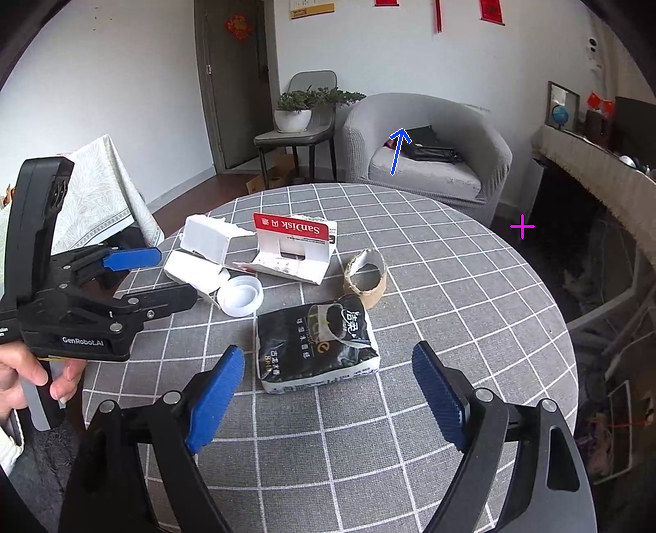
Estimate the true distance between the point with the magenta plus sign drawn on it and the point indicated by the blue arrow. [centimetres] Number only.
89.0
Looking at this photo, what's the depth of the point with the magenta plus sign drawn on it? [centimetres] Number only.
112.2
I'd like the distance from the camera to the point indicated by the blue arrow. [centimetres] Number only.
118.6
